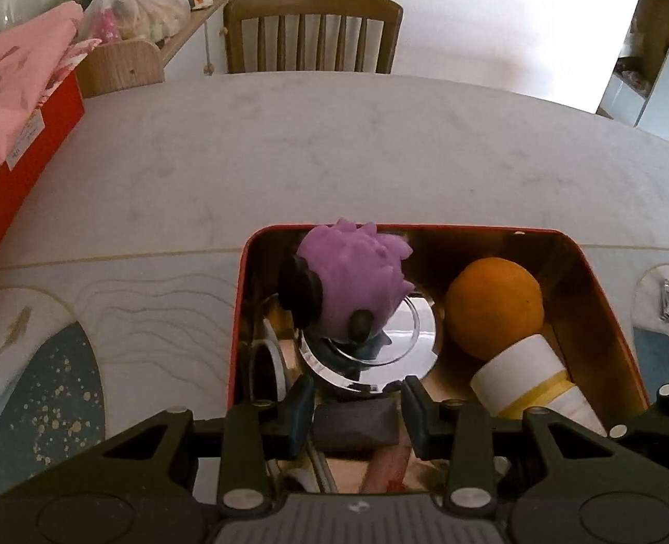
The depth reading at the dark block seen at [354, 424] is 164 millimetres.
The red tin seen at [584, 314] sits 183 millimetres from the camera.
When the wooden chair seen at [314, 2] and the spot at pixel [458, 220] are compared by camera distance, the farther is the wooden chair seen at [314, 2].
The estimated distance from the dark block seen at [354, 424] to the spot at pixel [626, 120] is 3070 millimetres.
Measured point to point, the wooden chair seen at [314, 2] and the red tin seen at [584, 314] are 978 millimetres apart.
